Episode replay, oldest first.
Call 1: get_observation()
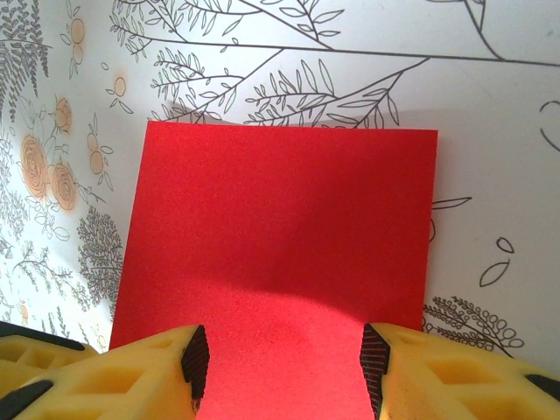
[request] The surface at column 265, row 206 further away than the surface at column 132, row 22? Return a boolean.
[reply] False
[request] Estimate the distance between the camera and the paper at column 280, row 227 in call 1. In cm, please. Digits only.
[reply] 10
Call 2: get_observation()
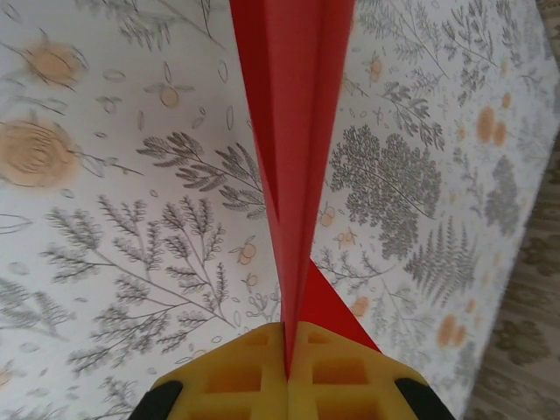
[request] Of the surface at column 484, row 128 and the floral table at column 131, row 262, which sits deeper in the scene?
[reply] surface at column 484, row 128
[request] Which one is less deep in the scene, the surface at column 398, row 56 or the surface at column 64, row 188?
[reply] surface at column 64, row 188
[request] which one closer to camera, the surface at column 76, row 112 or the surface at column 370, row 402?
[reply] surface at column 370, row 402
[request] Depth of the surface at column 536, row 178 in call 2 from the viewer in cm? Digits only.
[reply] 50
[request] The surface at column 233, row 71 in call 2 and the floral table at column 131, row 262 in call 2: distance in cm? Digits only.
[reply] 12
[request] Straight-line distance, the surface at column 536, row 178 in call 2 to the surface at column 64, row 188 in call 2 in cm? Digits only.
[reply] 59
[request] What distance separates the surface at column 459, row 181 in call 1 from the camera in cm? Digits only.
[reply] 8
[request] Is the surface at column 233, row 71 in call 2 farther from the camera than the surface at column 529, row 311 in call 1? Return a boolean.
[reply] True
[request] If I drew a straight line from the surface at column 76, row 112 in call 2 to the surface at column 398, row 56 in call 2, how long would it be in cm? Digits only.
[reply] 23
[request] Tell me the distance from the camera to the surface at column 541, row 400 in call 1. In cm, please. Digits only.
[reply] 6
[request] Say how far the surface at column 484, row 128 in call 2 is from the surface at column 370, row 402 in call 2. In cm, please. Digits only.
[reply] 40
